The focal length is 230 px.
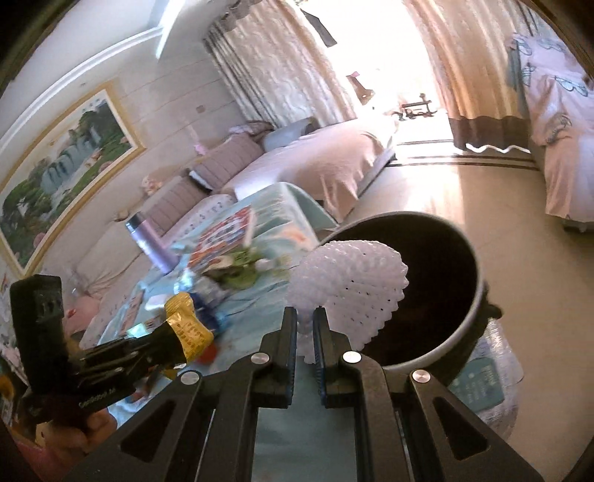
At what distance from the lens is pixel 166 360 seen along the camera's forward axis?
130 millimetres

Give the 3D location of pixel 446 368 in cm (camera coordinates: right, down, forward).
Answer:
(10.8, 8.5, 12.8)

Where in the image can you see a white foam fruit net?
(349, 287)

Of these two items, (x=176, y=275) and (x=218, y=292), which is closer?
(x=218, y=292)

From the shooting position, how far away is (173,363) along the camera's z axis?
13.2 cm

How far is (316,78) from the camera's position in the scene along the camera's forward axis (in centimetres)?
155.5

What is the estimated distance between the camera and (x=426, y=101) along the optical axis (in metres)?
2.10

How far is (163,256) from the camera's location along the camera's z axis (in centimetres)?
55.4

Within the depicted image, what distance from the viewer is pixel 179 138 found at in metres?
1.99

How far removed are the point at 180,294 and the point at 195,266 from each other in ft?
0.96

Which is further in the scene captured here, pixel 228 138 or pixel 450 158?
pixel 228 138

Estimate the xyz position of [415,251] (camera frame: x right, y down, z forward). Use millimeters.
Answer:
(140, -3, 252)

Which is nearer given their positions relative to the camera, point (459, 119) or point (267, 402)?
point (267, 402)

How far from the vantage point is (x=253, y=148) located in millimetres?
2118

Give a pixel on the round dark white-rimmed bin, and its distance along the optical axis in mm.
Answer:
(460,334), 123 mm

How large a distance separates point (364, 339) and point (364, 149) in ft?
4.25

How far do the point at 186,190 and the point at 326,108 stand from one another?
1513 millimetres

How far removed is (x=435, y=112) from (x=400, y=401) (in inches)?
127.38

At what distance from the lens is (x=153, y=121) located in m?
1.74
